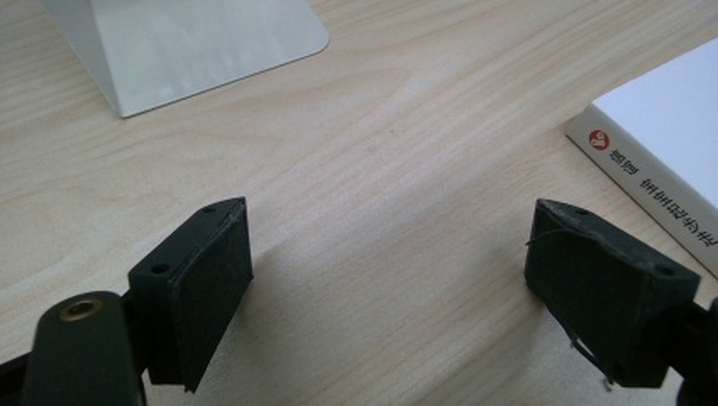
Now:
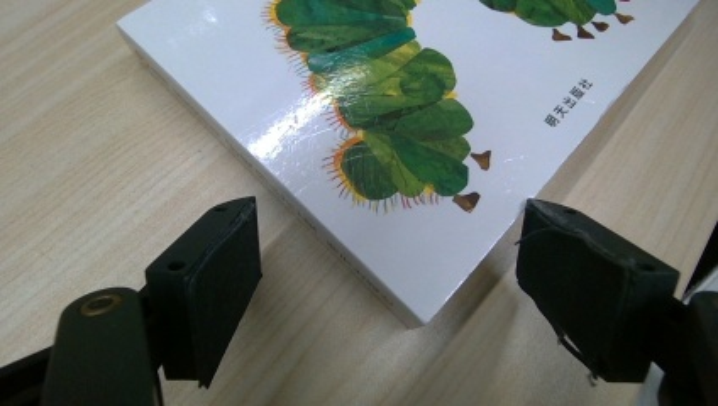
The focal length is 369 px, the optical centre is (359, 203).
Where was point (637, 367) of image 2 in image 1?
on the gripper
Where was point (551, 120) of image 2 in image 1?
out of view
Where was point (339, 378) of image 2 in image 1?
out of view
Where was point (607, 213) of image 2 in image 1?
out of view
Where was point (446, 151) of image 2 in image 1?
out of view
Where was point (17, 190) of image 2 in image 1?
[468, 247]
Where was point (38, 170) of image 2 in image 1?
[484, 229]
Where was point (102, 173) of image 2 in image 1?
hidden
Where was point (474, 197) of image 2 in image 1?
out of view
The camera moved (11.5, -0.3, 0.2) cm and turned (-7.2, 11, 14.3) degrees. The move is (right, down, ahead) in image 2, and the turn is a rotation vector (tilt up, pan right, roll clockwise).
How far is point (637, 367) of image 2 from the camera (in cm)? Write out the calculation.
Match in image 1: it moves with the camera, so can't triangulate
Depth ~ 6.5 cm
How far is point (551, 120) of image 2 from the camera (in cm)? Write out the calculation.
Match in image 1: out of view, so can't triangulate
Depth ~ 10.2 cm
